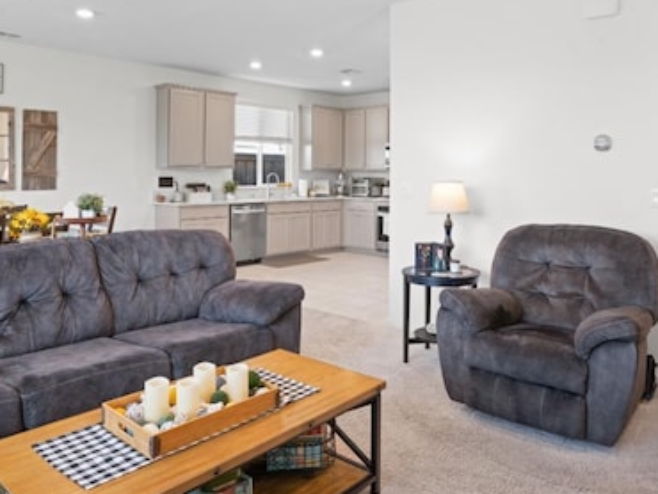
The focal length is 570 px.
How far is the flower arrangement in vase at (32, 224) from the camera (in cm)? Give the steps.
Edges: (6, 223), (51, 223)
Real size ≈ 30.7 cm
Apparent size = 51 − 6 = 45 px
Distance = focal length × real size / apparent size = 570 × 30.7 / 45 = 388.9 cm
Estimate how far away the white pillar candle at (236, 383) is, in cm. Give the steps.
Edges: (236, 363), (236, 402)
Real size ≈ 13.6 cm
Apparent size = 402 − 363 = 39 px
Distance = focal length × real size / apparent size = 570 × 13.6 / 39 = 198.8 cm
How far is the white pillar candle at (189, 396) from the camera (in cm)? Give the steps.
Edges: (190, 376), (187, 420)
Real size ≈ 14.1 cm
Apparent size = √((190 − 187)² + (420 − 376)²) = 44 px
Distance = focal length × real size / apparent size = 570 × 14.1 / 44 = 182.7 cm
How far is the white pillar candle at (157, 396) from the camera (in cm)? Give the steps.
Edges: (156, 376), (155, 423)
Real size ≈ 14.7 cm
Apparent size = √((156 − 155)² + (423 − 376)²) = 47 px
Distance = focal length × real size / apparent size = 570 × 14.7 / 47 = 178.3 cm
